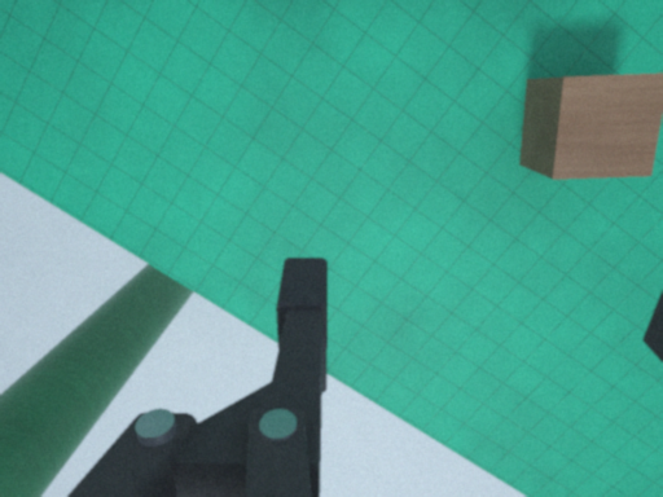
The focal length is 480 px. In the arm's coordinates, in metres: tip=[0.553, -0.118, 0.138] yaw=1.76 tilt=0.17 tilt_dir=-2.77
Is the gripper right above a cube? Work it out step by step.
Cube: at (592, 126)
Spot straight below the gripper: (409, 182)
Gap right in the image ≈ 0.066 m
Gap up in the image ≈ 0.030 m
Image right, in the arm's axes = (cos(yaw), sin(yaw)) = (cos(1.76), sin(1.76)) = (-0.188, 0.982)
Image up, in the arm's axes = (-sin(yaw), cos(yaw)) = (-0.982, -0.188)
Move = gap right × image right + gap up × image up = 0.066 × (-0.188, 0.982) + 0.030 × (-0.982, -0.188) = (-0.042, 0.059) m
Goal = tip + move = (0.553, -0.118) + (-0.042, 0.059) = (0.511, -0.059) m
Distance to move = √((-0.042)² + 0.059²) = 0.072 m
Lined up (within 0.02 m)? 0.072 ≥ 0.02, so no
